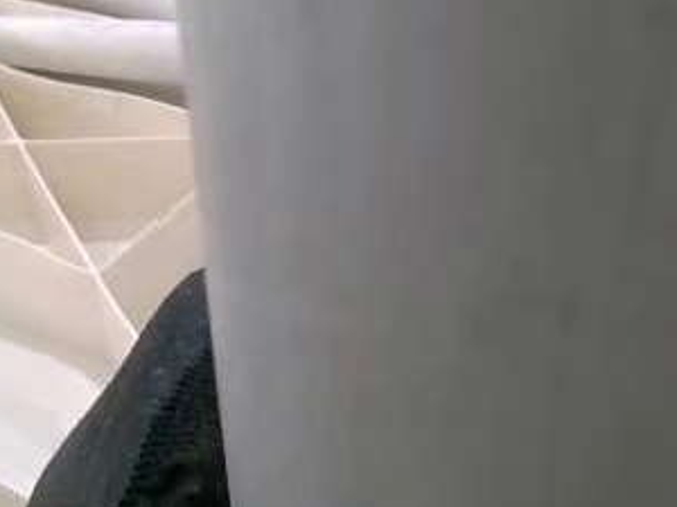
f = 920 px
How far is the surface at column 470, row 219 to the surface at column 377, row 176 (centimeters)? Format: JSON
Answer:
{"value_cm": 0.6}
I want to know how far the surface at column 377, row 176 is from the camera. [centimeters] Format: JSON
Answer:
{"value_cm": 5.2}
is the camera less than 2.6 cm away from the surface at column 517, row 147
Format: JSON
Answer:
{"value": false}
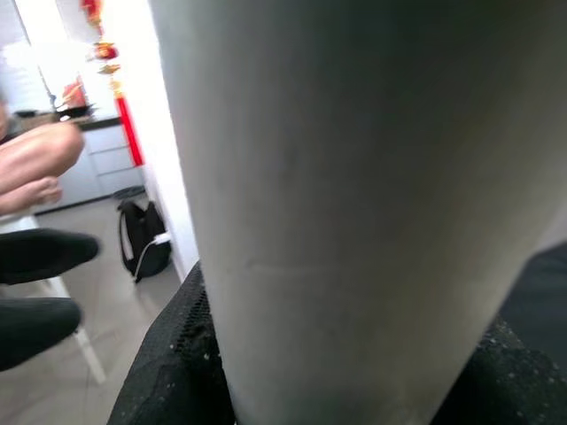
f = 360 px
How far is the surface at column 198, row 355 to the surface at column 324, row 250 (centimeters)? Format: JSON
Answer:
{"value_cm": 3.0}
I want to know how far the surface at column 347, row 362 is from the camera. [centimeters] Format: JSON
Answer:
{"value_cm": 6.2}
is the camera less than 3 cm away from the surface at column 244, row 408
Format: JSON
Answer:
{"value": false}
